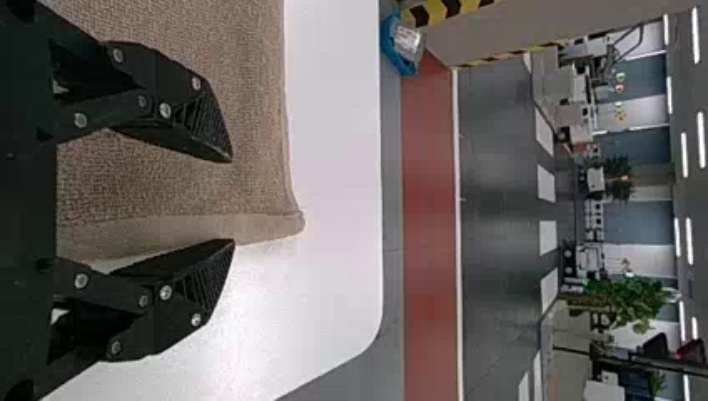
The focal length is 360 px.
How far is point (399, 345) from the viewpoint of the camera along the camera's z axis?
1995 millimetres

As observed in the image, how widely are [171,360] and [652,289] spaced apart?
9.598 meters

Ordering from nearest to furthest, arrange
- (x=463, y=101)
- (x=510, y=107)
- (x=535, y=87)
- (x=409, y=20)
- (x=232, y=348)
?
(x=232, y=348)
(x=409, y=20)
(x=463, y=101)
(x=510, y=107)
(x=535, y=87)

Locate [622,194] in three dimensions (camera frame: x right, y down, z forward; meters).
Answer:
(9.152, -0.150, 12.526)

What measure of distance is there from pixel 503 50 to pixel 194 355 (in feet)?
8.896

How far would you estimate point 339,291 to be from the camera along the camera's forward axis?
0.312 meters

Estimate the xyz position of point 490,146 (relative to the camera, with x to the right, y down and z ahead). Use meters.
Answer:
(1.329, -0.536, 3.682)

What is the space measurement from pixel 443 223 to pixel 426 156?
520mm

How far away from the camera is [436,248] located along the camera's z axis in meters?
2.464

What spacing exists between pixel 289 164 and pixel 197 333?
12.9cm

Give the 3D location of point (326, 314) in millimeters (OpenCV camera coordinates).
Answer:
(-27, 95, 297)

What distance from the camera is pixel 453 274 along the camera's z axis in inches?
106.34

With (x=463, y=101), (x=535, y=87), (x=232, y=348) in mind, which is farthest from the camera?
(x=535, y=87)

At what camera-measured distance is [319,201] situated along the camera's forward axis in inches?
11.75

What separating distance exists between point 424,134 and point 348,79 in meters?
2.109

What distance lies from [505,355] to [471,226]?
1.717 m

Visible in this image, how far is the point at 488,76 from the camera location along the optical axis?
374.0 cm

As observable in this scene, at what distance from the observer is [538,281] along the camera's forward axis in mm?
5632

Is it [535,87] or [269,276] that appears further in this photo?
[535,87]

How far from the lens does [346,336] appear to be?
12.38 inches

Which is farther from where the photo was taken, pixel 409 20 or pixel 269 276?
pixel 409 20

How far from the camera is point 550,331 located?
558.1 cm

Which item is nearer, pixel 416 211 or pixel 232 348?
pixel 232 348
